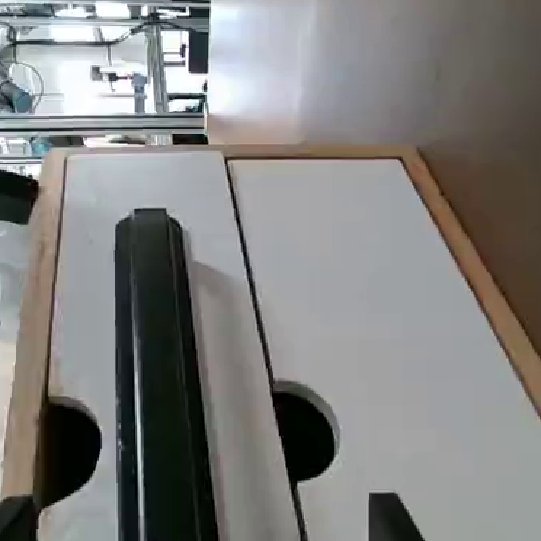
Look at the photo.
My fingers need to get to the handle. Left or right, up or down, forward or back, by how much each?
1.2 centimeters left, 1.6 centimeters up and 1.0 centimeters forward
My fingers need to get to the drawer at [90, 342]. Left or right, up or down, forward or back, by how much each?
4.8 centimeters left, 3.0 centimeters up and 6.6 centimeters forward
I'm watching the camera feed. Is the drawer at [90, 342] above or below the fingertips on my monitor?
above
